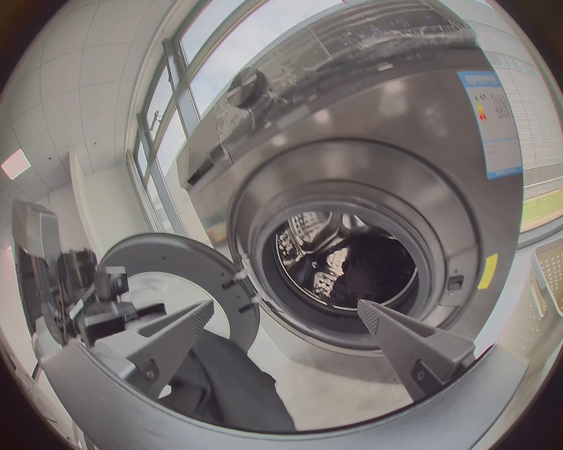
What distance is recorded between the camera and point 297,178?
193mm

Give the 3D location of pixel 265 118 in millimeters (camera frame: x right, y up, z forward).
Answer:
(-21, 131, 163)

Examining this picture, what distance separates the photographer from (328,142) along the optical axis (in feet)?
0.49

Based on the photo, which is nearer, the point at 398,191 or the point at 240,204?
the point at 398,191

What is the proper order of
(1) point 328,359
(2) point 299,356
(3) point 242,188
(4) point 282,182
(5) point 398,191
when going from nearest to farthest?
(5) point 398,191, (4) point 282,182, (3) point 242,188, (1) point 328,359, (2) point 299,356

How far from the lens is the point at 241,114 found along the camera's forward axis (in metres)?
0.17

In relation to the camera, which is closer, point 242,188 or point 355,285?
point 242,188

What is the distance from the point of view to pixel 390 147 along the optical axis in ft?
0.39

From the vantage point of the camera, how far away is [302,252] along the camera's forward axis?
2.036ft

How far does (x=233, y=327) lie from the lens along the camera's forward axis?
1.042 ft

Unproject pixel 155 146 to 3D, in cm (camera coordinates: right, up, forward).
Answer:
(-193.1, 120.2, 174.1)

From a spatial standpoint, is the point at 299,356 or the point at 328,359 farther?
the point at 299,356

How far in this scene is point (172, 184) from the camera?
1.86m

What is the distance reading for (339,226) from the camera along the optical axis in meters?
0.48

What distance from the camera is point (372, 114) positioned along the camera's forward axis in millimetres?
111

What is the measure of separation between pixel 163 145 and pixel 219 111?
236.4 centimetres

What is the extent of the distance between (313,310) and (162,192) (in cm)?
269.1

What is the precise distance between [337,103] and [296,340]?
52.3cm

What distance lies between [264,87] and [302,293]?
1.396ft

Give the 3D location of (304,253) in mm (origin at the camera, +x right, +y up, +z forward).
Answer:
(92, -119, 615)

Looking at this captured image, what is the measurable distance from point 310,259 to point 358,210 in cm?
46.4

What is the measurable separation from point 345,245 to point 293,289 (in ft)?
0.80

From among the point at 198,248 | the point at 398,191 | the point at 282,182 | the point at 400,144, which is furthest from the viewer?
the point at 198,248
